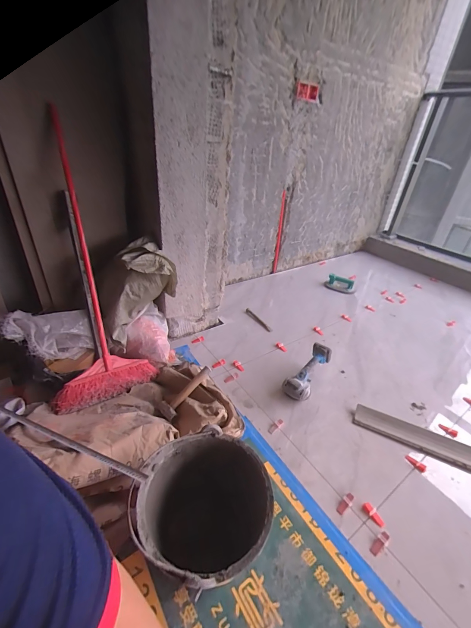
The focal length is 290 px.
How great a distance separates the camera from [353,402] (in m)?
1.24

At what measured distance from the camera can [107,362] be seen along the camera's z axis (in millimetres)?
1105

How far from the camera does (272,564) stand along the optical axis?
0.76 metres

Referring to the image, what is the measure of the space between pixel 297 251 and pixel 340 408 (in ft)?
4.82

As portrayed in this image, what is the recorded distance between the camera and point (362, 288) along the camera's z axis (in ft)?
7.28

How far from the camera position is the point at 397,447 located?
3.517 ft

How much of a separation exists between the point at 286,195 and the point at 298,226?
11.25 inches

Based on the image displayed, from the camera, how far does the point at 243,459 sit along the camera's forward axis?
750 millimetres

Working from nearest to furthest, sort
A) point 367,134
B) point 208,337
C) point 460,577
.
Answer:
point 460,577
point 208,337
point 367,134

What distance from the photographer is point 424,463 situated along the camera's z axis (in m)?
1.02

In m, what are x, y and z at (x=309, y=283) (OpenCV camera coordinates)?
(0.575, -0.238, 2.206)

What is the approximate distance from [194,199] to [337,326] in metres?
1.11

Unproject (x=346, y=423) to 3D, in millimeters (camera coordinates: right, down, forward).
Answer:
(446, 439, 1147)

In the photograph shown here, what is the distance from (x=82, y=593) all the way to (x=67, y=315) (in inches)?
43.34

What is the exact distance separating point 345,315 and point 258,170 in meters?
1.07

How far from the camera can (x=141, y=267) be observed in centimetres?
111.7

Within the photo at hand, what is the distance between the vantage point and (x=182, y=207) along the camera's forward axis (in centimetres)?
116.7

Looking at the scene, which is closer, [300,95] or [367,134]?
[300,95]

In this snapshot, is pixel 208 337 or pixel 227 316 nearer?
pixel 208 337

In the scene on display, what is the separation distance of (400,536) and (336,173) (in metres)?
2.23

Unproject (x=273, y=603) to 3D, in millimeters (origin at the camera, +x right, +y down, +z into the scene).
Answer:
(94, 711, 700)

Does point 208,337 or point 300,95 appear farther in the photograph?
point 300,95

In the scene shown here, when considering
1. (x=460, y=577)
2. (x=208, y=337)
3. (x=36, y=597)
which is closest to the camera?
(x=36, y=597)
